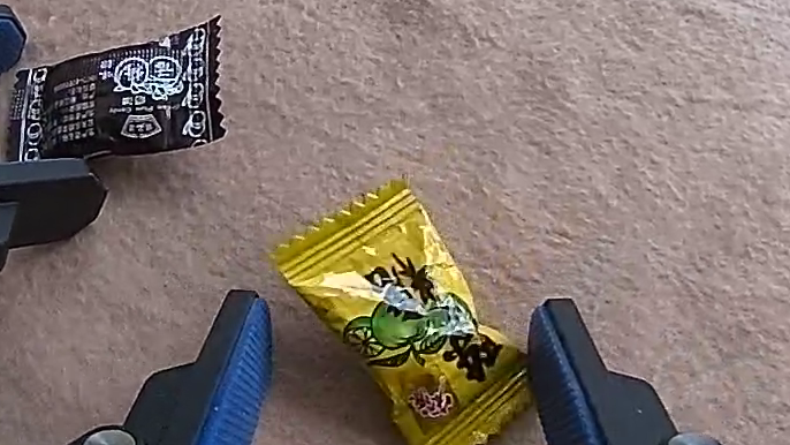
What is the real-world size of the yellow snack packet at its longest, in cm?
4.7 centimetres
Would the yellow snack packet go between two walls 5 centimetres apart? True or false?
true
